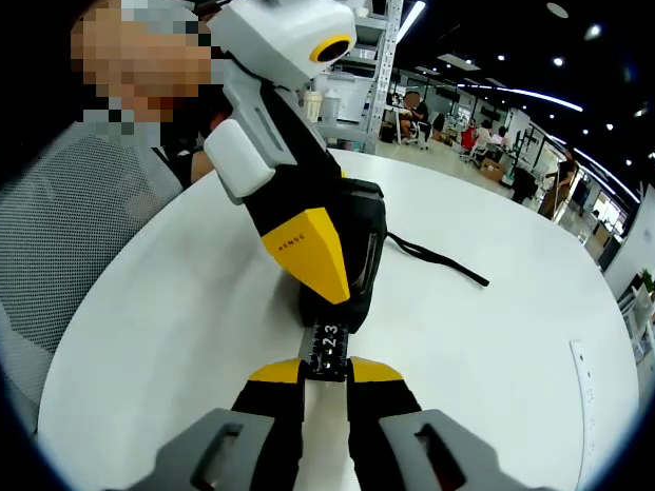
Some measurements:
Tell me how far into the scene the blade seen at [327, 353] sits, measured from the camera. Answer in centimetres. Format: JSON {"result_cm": 11.6}
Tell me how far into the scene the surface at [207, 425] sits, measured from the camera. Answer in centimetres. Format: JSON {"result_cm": 4.4}
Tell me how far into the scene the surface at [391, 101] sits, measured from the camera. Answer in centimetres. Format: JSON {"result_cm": 362.0}
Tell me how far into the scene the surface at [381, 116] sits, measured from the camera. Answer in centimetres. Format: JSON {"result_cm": 80.4}
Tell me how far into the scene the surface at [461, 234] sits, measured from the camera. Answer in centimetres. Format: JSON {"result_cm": 26.8}
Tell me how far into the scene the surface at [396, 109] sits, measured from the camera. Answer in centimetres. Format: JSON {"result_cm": 346.2}
